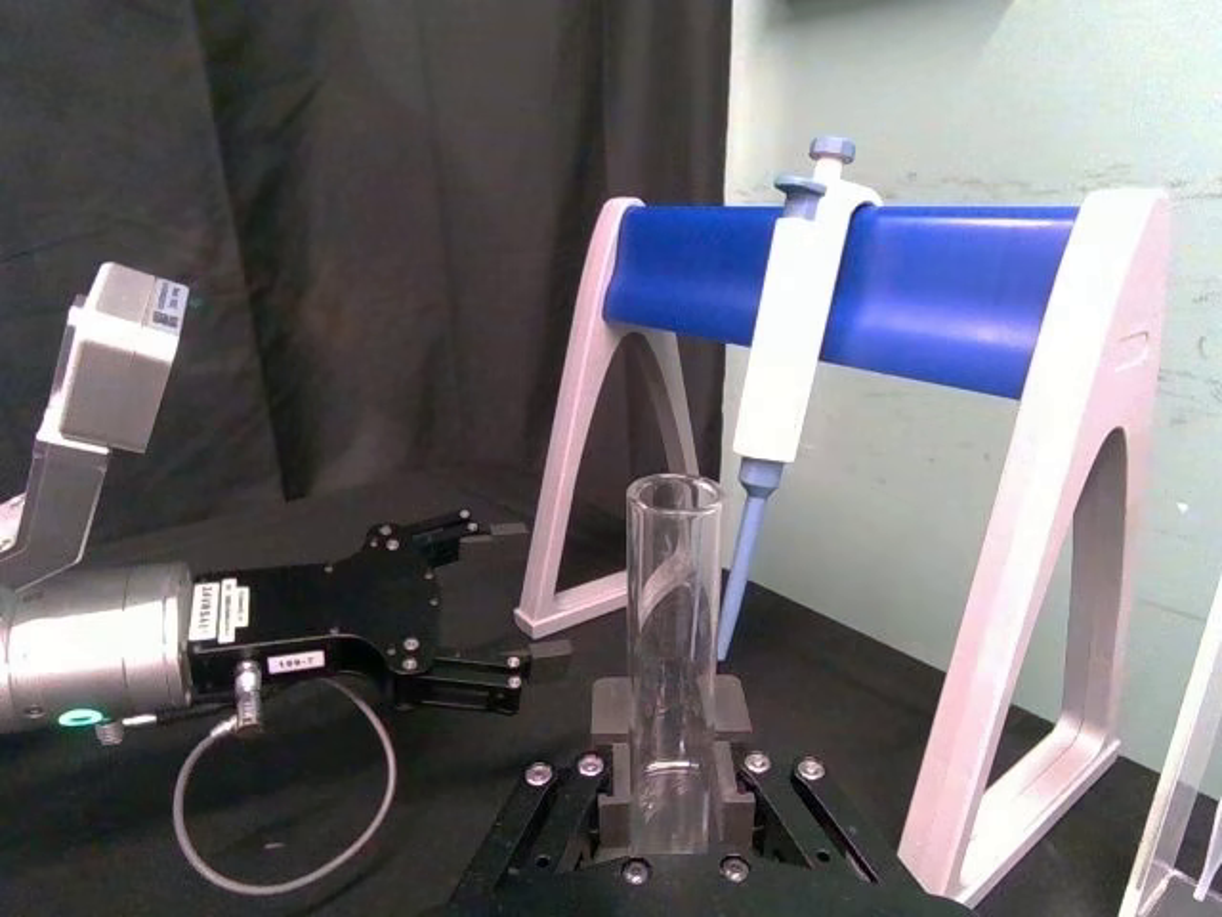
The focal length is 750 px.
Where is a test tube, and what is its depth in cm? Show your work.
Location: (663, 705)
Edges: (629, 663), (714, 664)
Apparent size = sqrt((714 - 629)^2 + (664 - 663)^2) = 85 px
Physical size: about 1.6 cm
Depth = focal length * physical size / apparent size = 750 * 1.6 / 85 = 14.1 cm
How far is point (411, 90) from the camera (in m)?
0.676
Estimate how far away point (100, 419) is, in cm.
21.2
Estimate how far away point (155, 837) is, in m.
0.339
